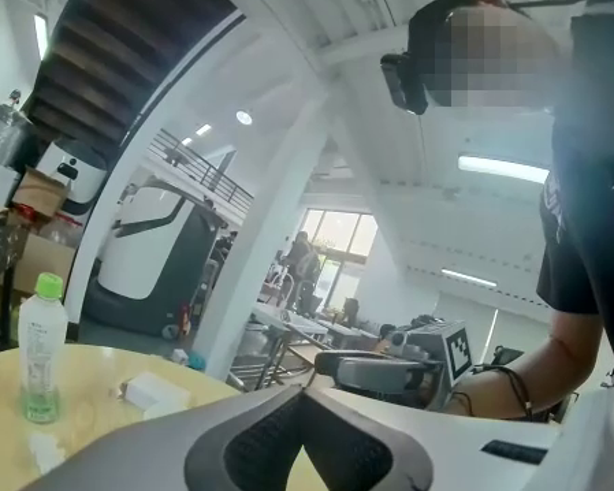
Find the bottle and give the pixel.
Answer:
(38, 348)

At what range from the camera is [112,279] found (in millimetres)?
987

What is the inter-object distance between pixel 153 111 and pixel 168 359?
141.9cm

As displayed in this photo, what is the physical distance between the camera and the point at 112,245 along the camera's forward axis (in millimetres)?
1005

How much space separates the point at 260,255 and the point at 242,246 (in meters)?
0.147

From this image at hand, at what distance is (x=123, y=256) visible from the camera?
3.418 ft

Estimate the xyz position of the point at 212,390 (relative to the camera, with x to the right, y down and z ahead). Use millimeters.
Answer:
(-199, 295, 339)

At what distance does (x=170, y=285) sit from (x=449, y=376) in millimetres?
1562

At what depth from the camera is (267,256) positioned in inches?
56.59

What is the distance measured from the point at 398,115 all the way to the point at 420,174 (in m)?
0.864

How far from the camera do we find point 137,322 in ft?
3.538

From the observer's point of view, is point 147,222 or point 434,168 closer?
point 147,222

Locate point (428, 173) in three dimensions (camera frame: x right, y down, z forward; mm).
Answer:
(1476, -929, 2328)

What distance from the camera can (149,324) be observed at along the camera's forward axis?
113.9 centimetres

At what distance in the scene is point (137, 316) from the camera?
108.0cm

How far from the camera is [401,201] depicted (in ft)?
10.110

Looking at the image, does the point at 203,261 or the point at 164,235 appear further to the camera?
the point at 203,261
